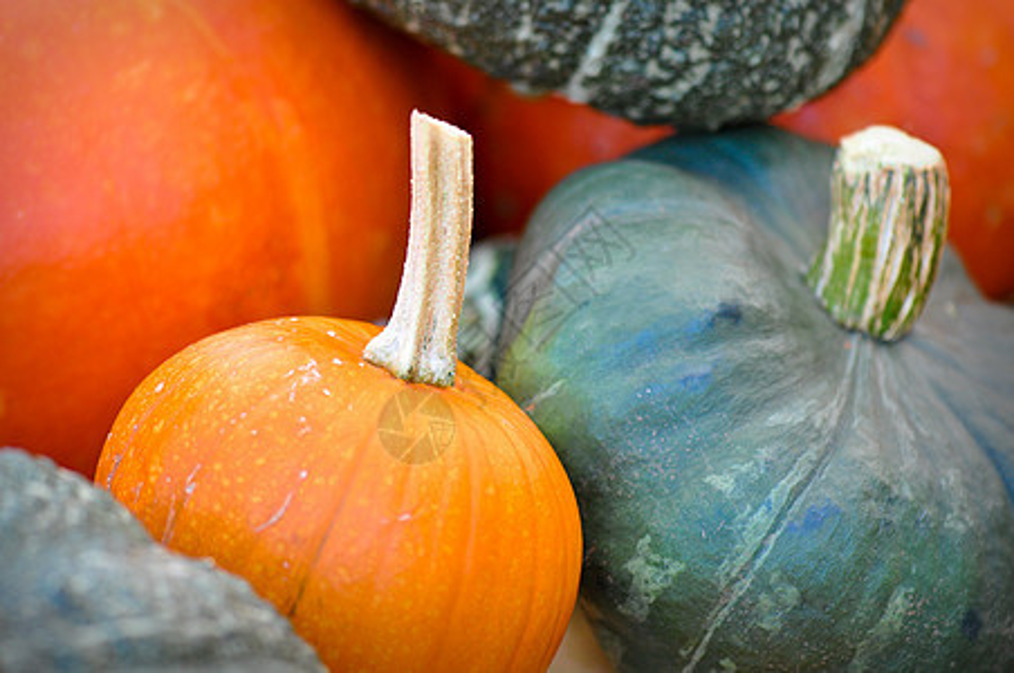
**Question:** I'd like the distance from the camera to the pumpkin stem located at x=431, y=259. No need to be exact. Reply in plain English.
**Answer:** I'd estimate 335 millimetres.

**Question:** depth of the spot at pixel x=624, y=54
No need to be exact. Reply in plain English.
**Answer:** About 408 millimetres.

**Question:** Is the spot at pixel x=687, y=485 farther from the camera than the spot at pixel x=310, y=301, or is it the other way around? Reply in plain English.
**Answer:** The spot at pixel x=310, y=301 is farther.

**Question:** how far away is the spot at pixel x=1006, y=393 from the camera in this shot
No need to be exact. Reply in plain English.
**Answer:** That's 403 millimetres.

